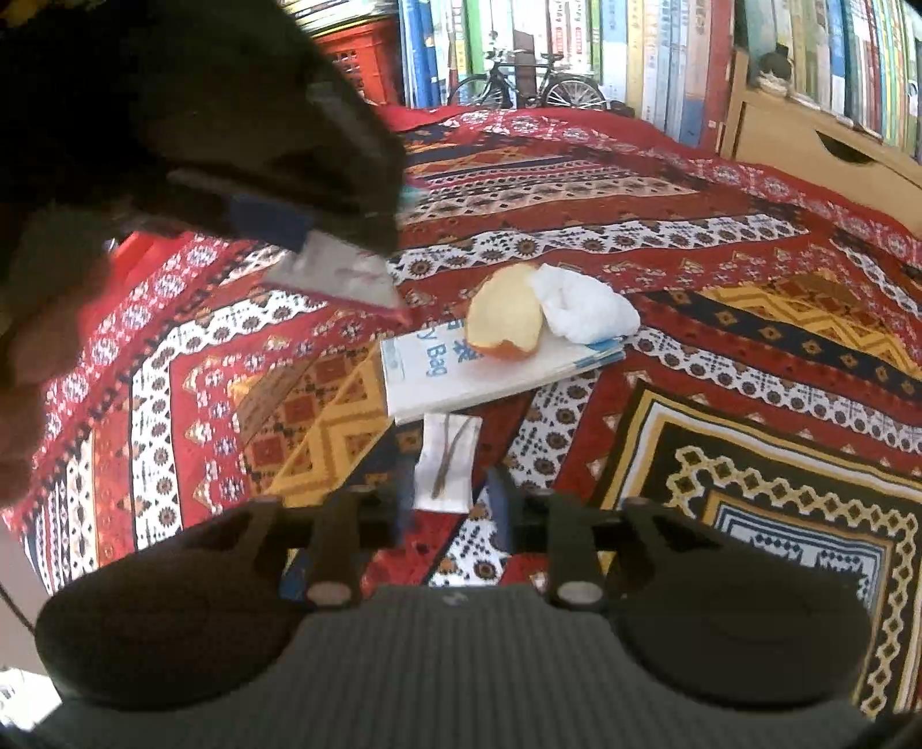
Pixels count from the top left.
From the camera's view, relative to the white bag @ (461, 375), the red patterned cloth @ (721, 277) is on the right.
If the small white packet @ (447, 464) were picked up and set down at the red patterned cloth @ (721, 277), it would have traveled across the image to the right.
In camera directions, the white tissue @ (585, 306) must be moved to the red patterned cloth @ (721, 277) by 11 centimetres right, 3 centimetres up and 4 centimetres forward.
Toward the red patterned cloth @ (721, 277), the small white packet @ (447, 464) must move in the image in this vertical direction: up.
